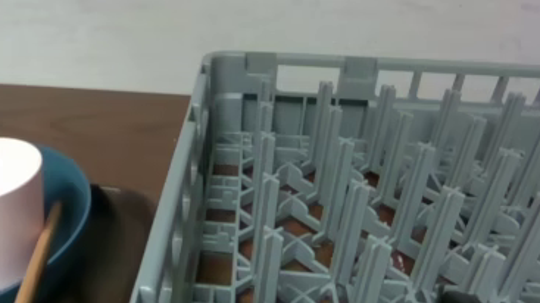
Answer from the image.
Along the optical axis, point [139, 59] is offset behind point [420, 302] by 27 centimetres.
